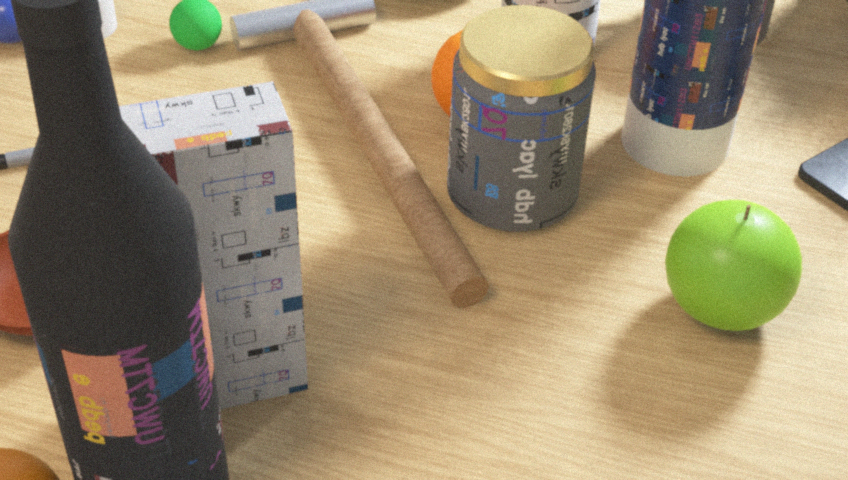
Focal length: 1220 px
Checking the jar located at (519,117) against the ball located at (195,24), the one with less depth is the jar.
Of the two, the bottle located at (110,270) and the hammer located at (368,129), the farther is the hammer.
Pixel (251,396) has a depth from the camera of 677 mm.
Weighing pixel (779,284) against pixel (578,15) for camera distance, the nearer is pixel (779,284).
